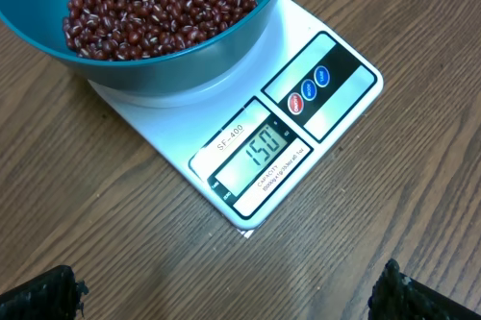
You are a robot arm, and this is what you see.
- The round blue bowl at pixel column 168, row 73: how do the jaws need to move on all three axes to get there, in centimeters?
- From the current fingertip position, the round blue bowl is reached by moving 3 centimetres left, 5 centimetres up and 9 centimetres forward.
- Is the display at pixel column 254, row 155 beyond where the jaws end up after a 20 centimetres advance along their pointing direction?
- no
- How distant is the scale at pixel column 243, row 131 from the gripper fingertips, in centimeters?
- The scale lies roughly 14 centimetres from the fingertips.
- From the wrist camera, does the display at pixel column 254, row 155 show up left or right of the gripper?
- Compared with the jaws, the display at pixel column 254, row 155 is off to the right.
